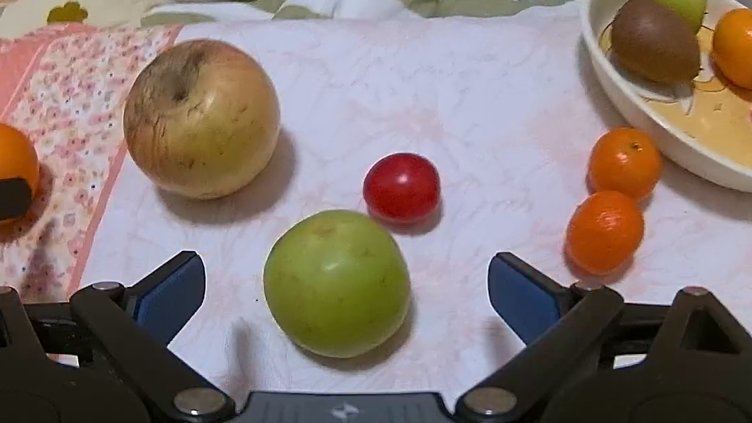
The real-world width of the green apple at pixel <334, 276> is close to 4.9cm.
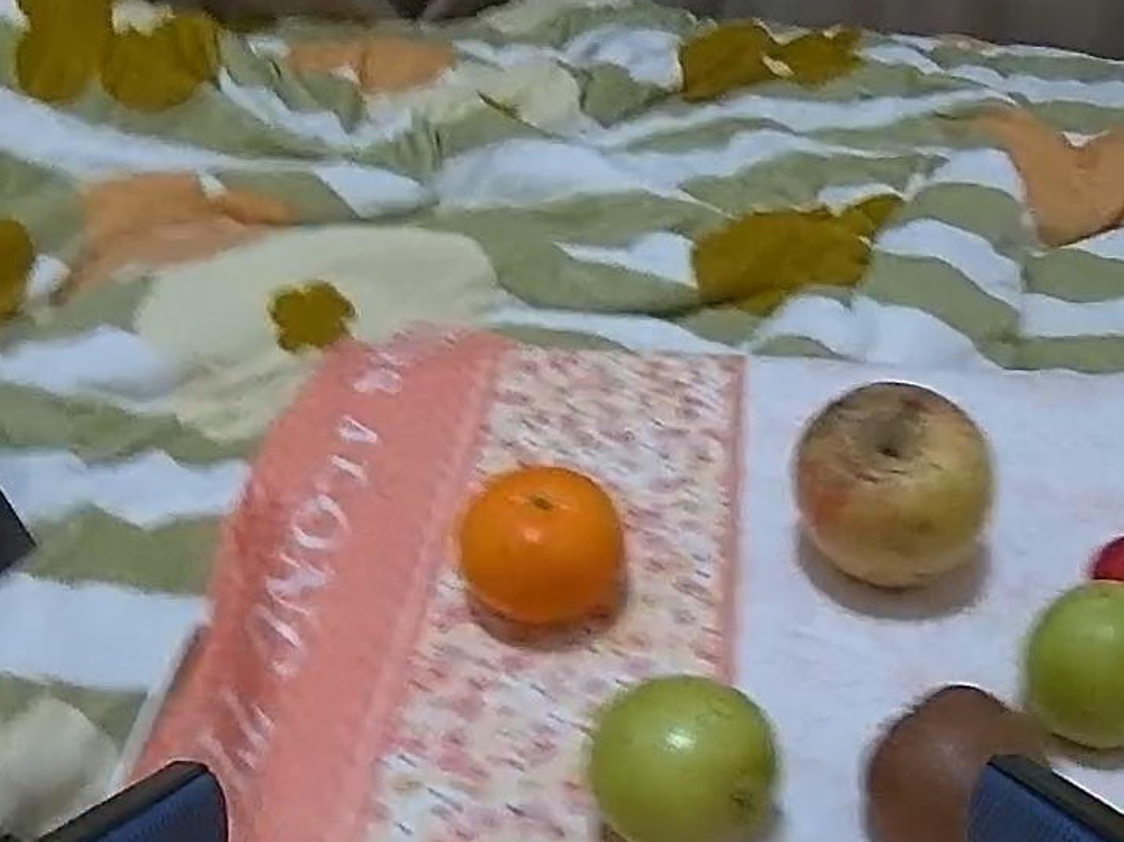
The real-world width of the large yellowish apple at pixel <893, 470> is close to 6.8cm.
